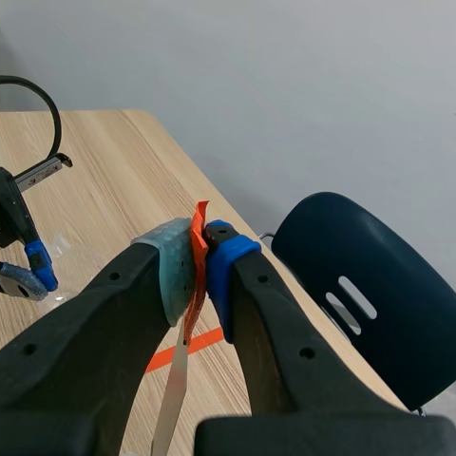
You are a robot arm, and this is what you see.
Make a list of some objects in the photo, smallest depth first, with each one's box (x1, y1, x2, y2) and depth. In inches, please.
orange tape strip: [145, 327, 223, 373]; 19.3 in
clear plastic bag: [38, 234, 108, 314]; 21.8 in

